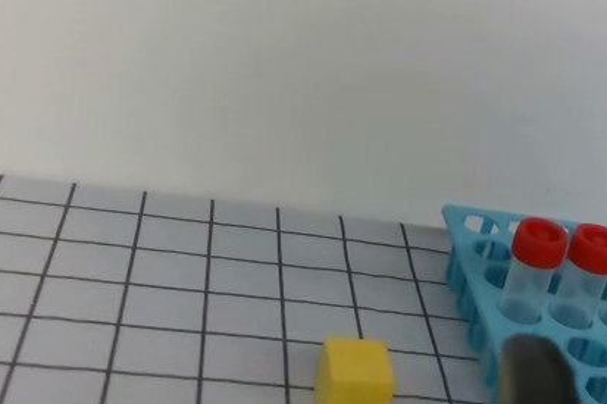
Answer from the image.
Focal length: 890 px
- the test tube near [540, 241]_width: 25 mm
